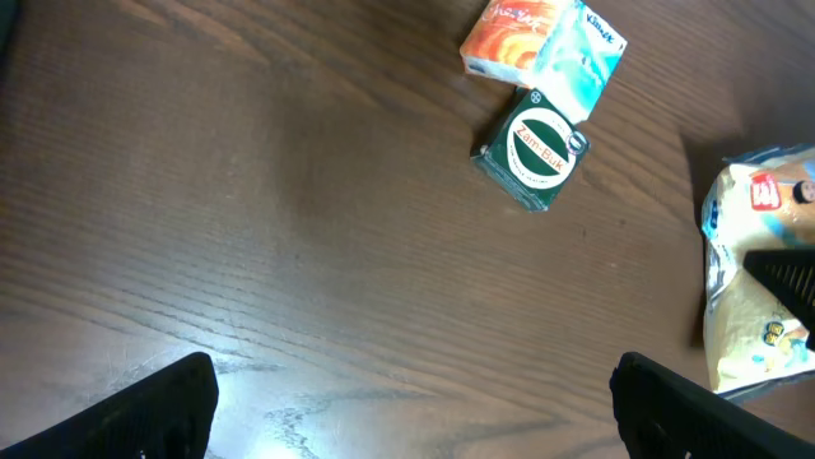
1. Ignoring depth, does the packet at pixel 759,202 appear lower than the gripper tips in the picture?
Nope
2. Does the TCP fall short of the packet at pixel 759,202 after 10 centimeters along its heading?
Yep
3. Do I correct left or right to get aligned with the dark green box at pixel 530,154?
Right
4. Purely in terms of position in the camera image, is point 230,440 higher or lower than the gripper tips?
Lower
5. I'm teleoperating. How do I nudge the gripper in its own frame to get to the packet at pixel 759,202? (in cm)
Right 27.8 centimeters / down 5.1 centimeters / forward 23.3 centimeters
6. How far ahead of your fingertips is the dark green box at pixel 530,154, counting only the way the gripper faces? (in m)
0.208 meters
